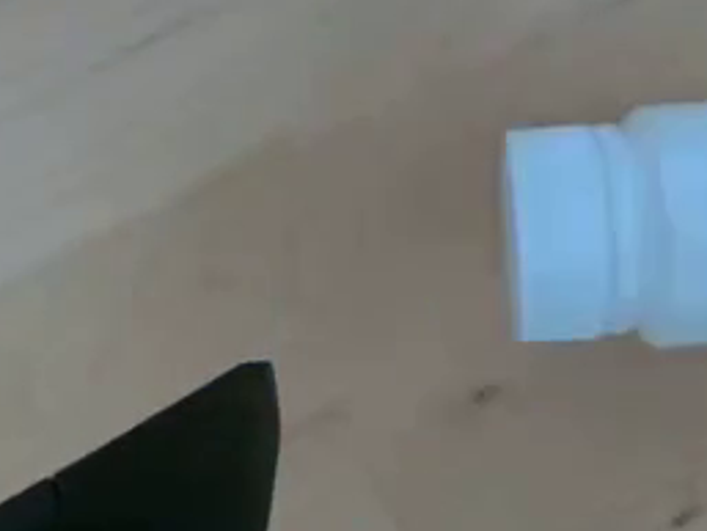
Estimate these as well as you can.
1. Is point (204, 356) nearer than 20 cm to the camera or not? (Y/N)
Y
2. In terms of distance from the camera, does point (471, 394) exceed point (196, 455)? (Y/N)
Y
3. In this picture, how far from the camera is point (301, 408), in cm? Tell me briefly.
Depth: 17.1 cm.
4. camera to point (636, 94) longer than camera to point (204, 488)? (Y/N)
Y
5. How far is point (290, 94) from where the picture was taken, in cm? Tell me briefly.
15.8 cm.
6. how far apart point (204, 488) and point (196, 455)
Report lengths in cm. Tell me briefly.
Around 0.4 cm.
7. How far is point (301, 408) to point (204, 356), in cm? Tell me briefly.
About 2.0 cm.
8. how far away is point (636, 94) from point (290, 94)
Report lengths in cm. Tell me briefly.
roughly 6.3 cm
